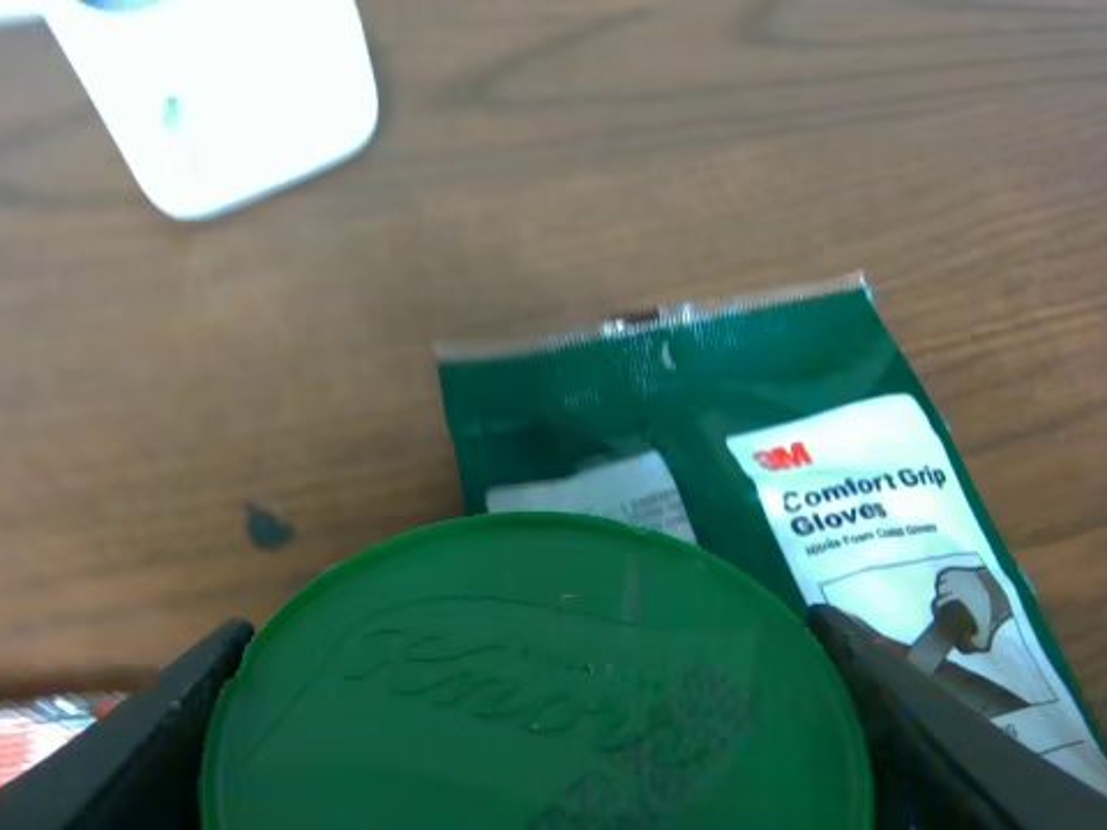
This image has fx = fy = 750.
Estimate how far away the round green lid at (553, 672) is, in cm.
7.4
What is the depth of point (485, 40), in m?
0.326
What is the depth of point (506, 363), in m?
0.220
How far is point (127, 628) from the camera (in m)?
0.190
